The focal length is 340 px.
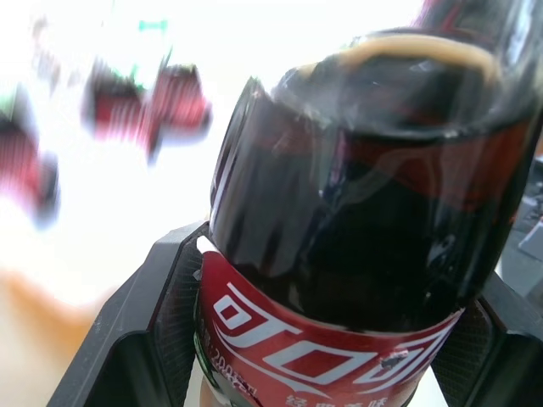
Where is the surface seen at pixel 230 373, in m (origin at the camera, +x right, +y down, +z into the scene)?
(-0.008, 0.034, 0.066)

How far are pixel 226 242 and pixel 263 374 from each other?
2.6 cm

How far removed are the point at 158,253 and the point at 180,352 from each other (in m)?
0.02

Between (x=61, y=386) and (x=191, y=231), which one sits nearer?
(x=61, y=386)

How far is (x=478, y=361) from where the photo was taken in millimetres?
62

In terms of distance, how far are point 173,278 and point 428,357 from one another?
2.07 inches

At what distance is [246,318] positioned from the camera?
60mm

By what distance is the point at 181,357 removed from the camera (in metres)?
0.07

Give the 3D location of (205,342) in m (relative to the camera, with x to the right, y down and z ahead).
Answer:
(-0.014, 0.029, 0.070)

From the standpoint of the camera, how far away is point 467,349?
6.4 centimetres

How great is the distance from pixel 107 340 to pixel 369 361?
1.82 inches

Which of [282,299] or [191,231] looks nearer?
[282,299]

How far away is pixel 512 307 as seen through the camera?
63 mm

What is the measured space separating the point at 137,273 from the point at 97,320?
0.01m

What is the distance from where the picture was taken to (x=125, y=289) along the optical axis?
6.6 centimetres

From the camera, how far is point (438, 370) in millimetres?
71

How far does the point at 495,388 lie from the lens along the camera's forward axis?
0.06 metres

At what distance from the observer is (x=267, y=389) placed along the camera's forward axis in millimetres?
63

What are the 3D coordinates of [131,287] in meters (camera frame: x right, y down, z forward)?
(-0.028, 0.017, 0.066)
